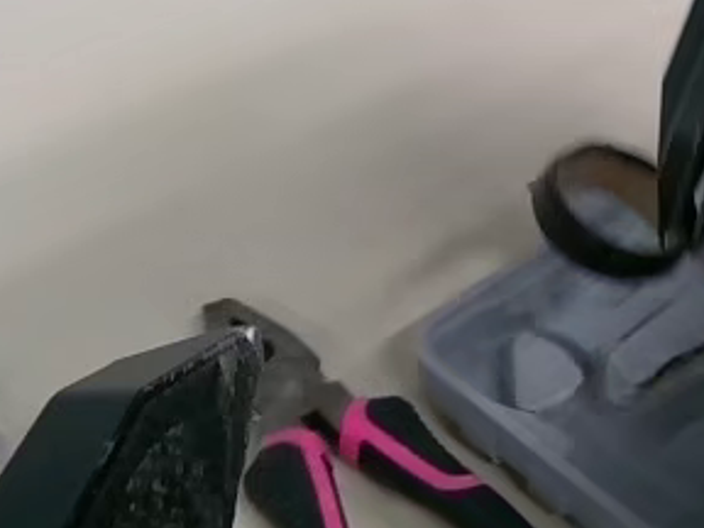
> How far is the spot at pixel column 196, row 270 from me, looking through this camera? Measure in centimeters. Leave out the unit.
32.0
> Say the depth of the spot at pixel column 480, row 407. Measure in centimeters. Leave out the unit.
25.4
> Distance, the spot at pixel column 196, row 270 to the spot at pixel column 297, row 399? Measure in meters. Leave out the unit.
0.076
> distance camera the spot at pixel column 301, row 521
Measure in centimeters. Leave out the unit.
23.5
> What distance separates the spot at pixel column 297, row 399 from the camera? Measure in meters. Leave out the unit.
0.262
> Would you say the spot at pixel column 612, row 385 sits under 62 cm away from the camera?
Yes.
